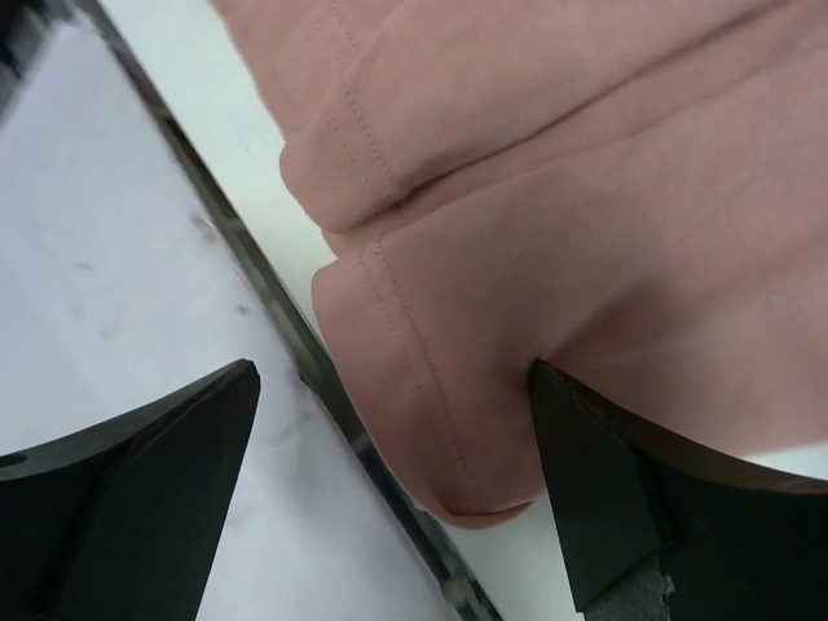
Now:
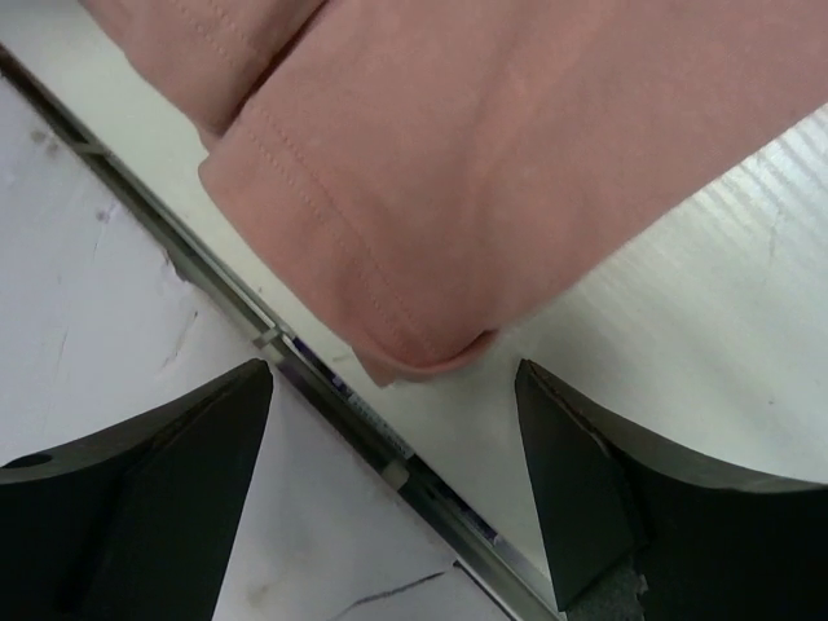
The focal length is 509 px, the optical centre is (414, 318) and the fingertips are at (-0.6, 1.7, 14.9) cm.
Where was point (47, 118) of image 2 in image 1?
[206, 201]
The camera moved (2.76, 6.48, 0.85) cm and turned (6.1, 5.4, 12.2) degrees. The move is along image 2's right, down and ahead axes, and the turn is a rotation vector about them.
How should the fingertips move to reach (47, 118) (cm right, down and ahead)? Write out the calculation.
Match in image 1: (206, 201)
Lens distortion: small
Corrected for the turn = (206, 201) rotated by (-6.1, -5.4, -12.2) degrees = (136, 305)
Disparity in y = 305 - 118 = 187 px
Pixels from centre = 305 - 318 = -13 px
Depth = (focal length * move down - pixels from centre * move ahead) / disparity = (509 * 6.48 - (-13) * 0.85) / 187 = (3298.32 - (-11.05)) / 187 = 3309.37 / 187 = 17.7 cm
Right of the camera: about -13.0 cm
Down from the camera: about -7.1 cm
From the fingertips = (right, down, depth) - fingertips = (-13.0, -7.1, 17.7) - (-0.6, 1.7, 14.9) = (-12.4, -8.8, 2.8) cm
If I closed now, would that point be between the fingertips? no
